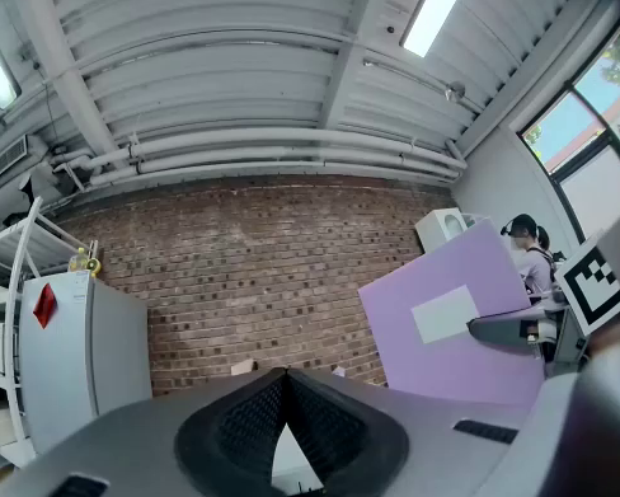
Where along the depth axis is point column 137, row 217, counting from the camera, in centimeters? 124.3 centimeters
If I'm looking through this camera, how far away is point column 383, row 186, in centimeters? 212.0 centimeters
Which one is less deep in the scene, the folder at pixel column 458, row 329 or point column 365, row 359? the folder at pixel column 458, row 329
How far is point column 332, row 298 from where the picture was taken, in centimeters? 136.0 centimeters
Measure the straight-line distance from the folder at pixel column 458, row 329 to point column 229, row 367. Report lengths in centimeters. 120.7 centimeters
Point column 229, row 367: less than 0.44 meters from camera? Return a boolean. false
